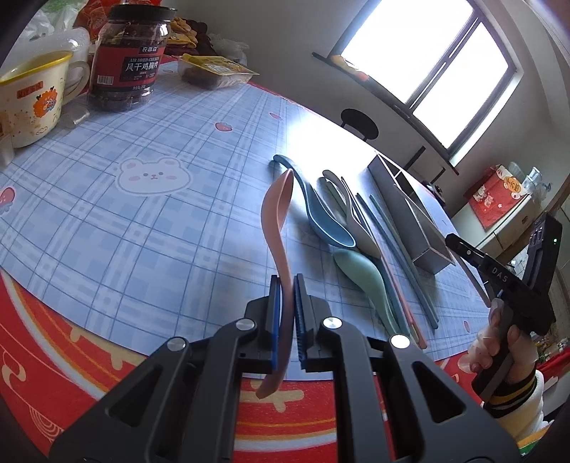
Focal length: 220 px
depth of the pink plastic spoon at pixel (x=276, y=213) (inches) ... 5
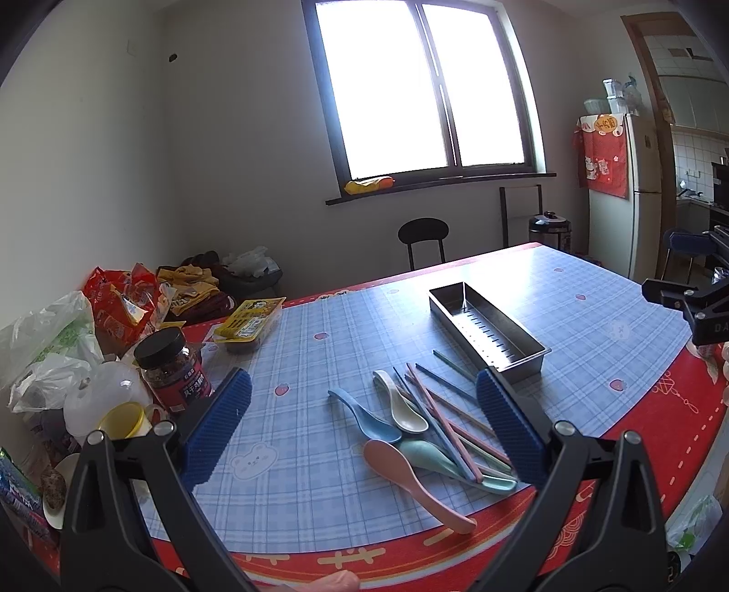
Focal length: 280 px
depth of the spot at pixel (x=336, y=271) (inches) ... 58
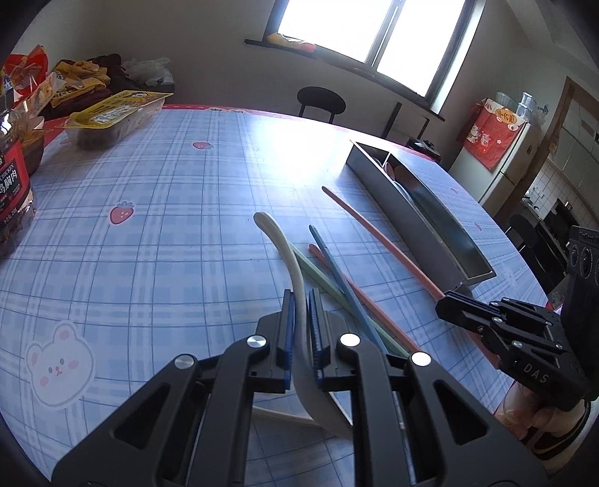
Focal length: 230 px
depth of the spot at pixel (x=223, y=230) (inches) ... 7
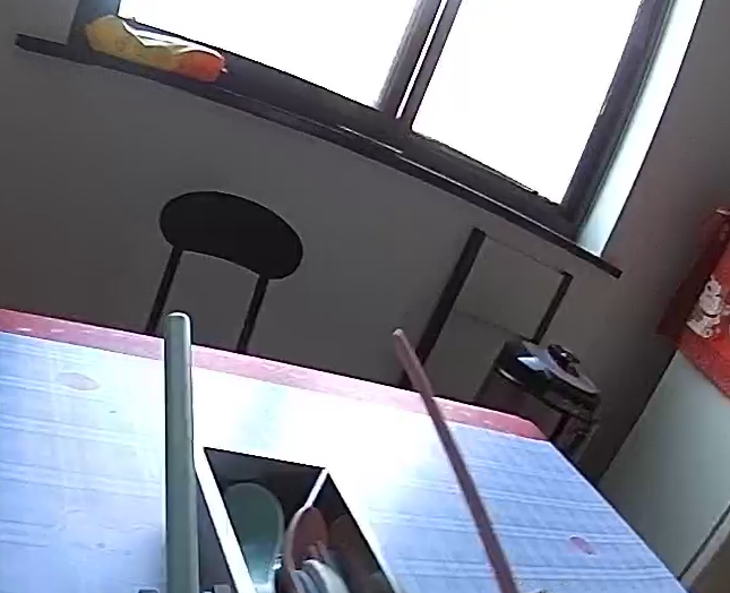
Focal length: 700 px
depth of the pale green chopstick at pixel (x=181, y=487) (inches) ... 5
